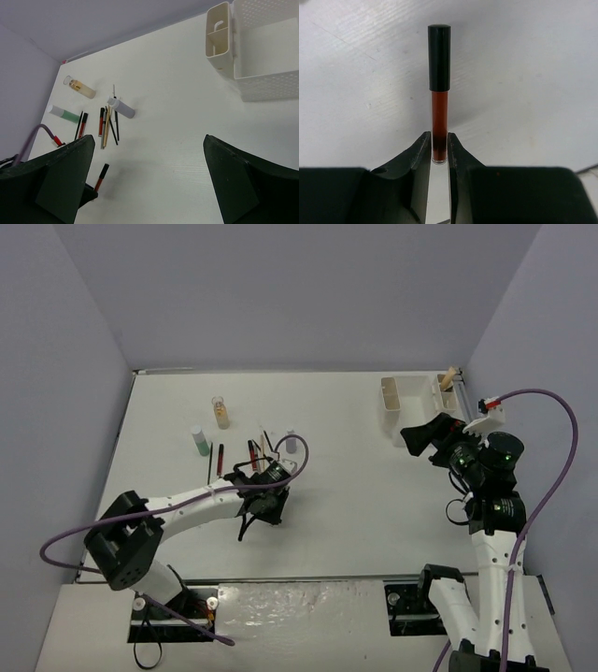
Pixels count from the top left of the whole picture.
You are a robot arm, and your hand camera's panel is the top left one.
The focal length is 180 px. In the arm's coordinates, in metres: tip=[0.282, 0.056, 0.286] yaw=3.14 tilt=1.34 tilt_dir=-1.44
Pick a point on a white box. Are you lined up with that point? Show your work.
White box: at (266, 51)
Spot straight below the gripper: (223, 174)
Offset right in the image ≈ 0.140 m
Offset up in the image ≈ 0.256 m
Image right, in the arm's axes = (cos(yaw), sin(yaw)) = (cos(3.14), sin(3.14)) = (-1.000, 0.002)
Image up, in the arm's axes = (-sin(yaw), cos(yaw)) = (-0.002, -1.000)
Move = offset right × image right + offset up × image up = 0.140 × (-1.000, 0.002) + 0.256 × (-0.002, -1.000) = (-0.141, -0.256) m
New position = tip + move = (0.282, 0.056) + (-0.141, -0.256) = (0.141, -0.200) m
Distance to move = √((-0.141)² + (-0.256)²) = 0.292 m
Lined up (within 0.02 m)? 0.292 ≥ 0.02, so no
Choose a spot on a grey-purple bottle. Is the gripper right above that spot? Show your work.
Grey-purple bottle: at (122, 107)
Spot straight below the gripper: (223, 174)
Offset right in the image ≈ -0.228 m
Offset up in the image ≈ 0.190 m
Image right, in the arm's axes = (cos(yaw), sin(yaw)) = (cos(3.14), sin(3.14)) = (-1.000, 0.002)
Image up, in the arm's axes = (-sin(yaw), cos(yaw)) = (-0.002, -1.000)
Move = offset right × image right + offset up × image up = -0.228 × (-1.000, 0.002) + 0.190 × (-0.002, -1.000) = (0.228, -0.190) m
New position = tip + move = (0.282, 0.056) + (0.228, -0.190) = (0.510, -0.134) m
Distance to move = √(0.228² + (-0.190)²) = 0.297 m
Lined up (within 0.02 m)? 0.297 ≥ 0.02, so no
